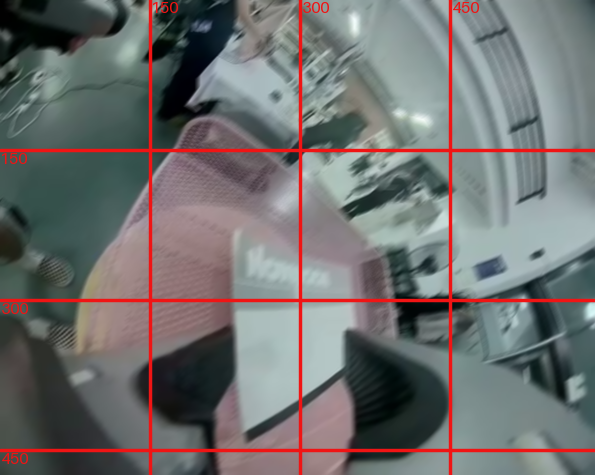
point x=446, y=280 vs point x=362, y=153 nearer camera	point x=446, y=280
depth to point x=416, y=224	2.98 metres
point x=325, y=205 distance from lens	0.18 metres
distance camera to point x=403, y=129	4.06 metres
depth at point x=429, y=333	1.85 metres
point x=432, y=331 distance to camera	1.82 metres
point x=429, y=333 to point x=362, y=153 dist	4.80 metres
